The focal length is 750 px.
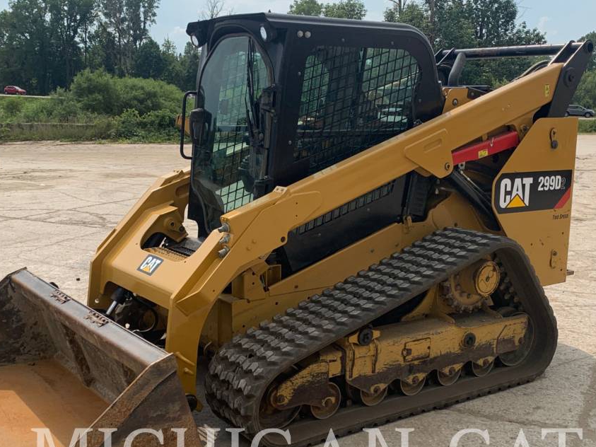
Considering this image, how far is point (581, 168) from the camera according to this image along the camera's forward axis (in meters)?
18.7

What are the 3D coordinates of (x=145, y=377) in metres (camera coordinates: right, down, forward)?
(-0.64, 0.65, 3.12)

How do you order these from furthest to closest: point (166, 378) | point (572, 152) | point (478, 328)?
1. point (572, 152)
2. point (478, 328)
3. point (166, 378)

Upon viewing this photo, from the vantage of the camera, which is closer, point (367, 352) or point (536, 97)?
point (367, 352)

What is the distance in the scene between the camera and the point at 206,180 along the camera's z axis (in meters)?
4.88

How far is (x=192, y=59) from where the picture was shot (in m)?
66.7

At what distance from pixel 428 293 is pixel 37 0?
79656mm

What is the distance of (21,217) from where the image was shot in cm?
1080

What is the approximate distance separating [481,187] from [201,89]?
6.51 ft

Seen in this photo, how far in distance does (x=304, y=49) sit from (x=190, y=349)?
1715mm

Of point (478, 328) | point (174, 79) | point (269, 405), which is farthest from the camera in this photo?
point (174, 79)

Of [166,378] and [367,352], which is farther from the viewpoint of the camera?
[367,352]

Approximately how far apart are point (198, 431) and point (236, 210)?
1125mm

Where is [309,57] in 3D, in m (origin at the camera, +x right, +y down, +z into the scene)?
(0.06, -0.91, 4.16)

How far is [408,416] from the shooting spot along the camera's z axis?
13.8 feet

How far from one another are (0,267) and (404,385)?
501cm

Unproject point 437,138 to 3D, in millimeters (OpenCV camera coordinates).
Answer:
(831, -507, 4524)

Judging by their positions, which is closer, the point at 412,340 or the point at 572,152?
the point at 412,340

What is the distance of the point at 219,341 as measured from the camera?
4211 mm

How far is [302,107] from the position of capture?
421 cm

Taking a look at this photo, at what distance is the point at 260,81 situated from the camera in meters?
4.29

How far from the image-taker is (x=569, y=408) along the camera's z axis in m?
4.42

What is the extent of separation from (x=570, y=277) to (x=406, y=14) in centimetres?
2502
